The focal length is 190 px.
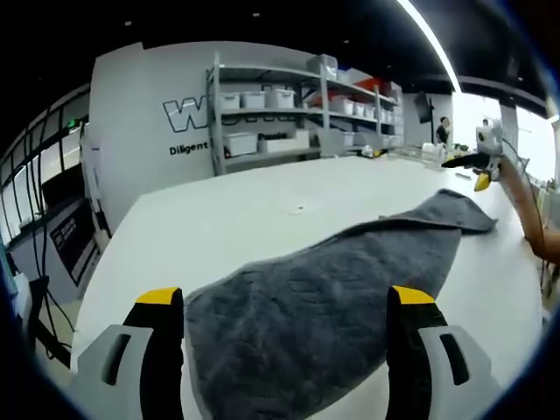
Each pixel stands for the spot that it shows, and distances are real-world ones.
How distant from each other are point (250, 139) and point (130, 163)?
5.309ft

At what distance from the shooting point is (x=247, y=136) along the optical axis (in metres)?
2.151

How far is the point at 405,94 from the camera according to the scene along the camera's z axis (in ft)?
13.216

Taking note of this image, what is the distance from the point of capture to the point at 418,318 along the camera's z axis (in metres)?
0.065

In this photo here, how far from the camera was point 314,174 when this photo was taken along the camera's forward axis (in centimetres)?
75.5

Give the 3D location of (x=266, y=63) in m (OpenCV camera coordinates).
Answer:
(-0.280, -2.334, 2.301)

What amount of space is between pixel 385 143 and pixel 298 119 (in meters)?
1.840

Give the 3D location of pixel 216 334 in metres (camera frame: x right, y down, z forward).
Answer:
(-0.063, 0.118, 0.138)

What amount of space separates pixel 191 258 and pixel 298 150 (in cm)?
240.5

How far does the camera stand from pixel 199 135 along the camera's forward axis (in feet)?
7.089

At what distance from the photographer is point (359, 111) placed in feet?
9.185

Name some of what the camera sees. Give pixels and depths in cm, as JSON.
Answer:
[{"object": "white worktop", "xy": [227, 219], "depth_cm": 39.8}]

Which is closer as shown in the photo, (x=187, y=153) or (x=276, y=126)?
(x=187, y=153)

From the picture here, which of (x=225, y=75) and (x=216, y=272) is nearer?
(x=216, y=272)

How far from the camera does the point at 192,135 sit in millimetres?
2120

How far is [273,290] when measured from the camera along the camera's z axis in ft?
0.635

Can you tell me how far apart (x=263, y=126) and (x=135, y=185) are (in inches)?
80.30

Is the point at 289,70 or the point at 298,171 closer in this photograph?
the point at 298,171
